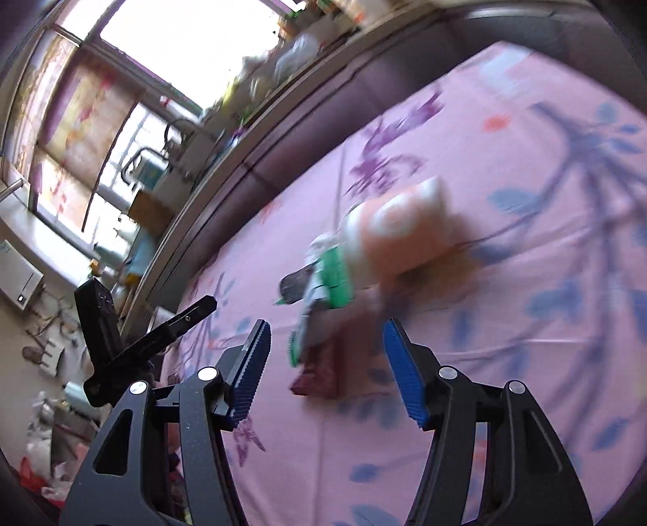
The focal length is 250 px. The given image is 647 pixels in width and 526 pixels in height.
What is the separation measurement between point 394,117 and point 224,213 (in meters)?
0.553

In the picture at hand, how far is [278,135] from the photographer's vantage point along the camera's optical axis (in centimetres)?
58.7

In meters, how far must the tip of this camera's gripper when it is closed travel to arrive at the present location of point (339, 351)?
0.090

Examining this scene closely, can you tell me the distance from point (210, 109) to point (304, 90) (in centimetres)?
69.6

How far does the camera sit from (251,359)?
0.090 metres

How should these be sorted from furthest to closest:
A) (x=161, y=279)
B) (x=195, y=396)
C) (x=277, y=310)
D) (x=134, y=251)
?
(x=134, y=251) → (x=161, y=279) → (x=277, y=310) → (x=195, y=396)

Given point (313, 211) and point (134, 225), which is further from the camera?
point (134, 225)

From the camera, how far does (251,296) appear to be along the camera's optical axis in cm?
36.9

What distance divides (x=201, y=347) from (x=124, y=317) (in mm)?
1129

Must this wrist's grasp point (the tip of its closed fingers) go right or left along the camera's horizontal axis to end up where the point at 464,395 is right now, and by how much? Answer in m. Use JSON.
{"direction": "right", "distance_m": 0.042}

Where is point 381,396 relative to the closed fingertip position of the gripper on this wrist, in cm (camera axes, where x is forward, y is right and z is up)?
(3.3, 4.0, -6.1)

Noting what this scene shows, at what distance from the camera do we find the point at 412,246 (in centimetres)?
16.5

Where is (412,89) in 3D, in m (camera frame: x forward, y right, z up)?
(0.551, 0.249, 0.501)

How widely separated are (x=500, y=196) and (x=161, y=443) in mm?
250

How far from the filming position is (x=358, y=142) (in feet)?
1.248

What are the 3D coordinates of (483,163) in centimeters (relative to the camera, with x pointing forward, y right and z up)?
(18.4, 14.7, 9.4)

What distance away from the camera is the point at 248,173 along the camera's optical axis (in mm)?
635

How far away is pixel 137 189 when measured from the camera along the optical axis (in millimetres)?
1067

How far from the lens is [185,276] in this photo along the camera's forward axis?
81.4cm

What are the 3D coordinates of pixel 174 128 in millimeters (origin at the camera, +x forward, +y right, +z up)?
(957, -768, 695)

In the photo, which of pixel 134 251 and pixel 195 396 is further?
pixel 134 251

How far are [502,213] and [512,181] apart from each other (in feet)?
0.116

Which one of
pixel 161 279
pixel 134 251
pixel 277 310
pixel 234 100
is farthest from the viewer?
pixel 134 251

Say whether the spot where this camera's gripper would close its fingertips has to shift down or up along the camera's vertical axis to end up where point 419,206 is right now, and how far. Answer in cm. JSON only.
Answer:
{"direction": "up", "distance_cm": 7.6}

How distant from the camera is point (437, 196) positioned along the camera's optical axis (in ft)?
0.498

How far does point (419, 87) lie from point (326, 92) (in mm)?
280
